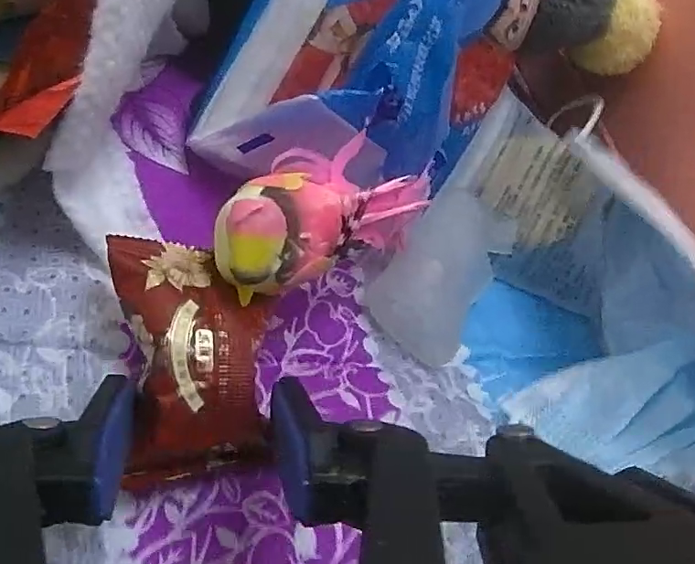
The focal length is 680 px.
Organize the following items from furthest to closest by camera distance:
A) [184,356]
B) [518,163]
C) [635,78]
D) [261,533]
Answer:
[635,78], [518,163], [261,533], [184,356]

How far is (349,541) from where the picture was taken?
0.586ft

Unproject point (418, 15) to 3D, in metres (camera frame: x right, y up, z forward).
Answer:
(0.022, 0.073, 0.179)

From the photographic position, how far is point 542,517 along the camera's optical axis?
0.262ft

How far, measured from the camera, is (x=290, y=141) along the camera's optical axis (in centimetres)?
20.0

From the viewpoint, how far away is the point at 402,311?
223mm

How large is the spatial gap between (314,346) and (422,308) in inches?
1.67

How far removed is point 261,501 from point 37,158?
11.9 cm

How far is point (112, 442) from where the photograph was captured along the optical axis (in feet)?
0.359

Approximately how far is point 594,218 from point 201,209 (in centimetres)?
15.1

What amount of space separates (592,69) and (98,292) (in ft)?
0.789

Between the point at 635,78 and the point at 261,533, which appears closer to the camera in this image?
the point at 261,533

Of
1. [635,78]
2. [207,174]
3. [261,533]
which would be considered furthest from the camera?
[635,78]

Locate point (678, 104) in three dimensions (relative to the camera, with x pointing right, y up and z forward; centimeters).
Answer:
(15.2, 7.4, 27.4)

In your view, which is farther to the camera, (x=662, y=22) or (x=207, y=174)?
(x=662, y=22)

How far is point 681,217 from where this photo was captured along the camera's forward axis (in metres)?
0.271

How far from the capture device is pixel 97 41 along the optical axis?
0.486 ft

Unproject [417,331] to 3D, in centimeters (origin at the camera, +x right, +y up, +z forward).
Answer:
(2.3, -1.6, 22.3)

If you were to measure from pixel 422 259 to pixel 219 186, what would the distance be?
0.238ft

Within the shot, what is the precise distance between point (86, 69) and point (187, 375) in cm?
7.8

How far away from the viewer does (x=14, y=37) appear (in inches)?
8.29

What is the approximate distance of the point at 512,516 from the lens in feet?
0.284

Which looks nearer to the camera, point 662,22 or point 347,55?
point 347,55
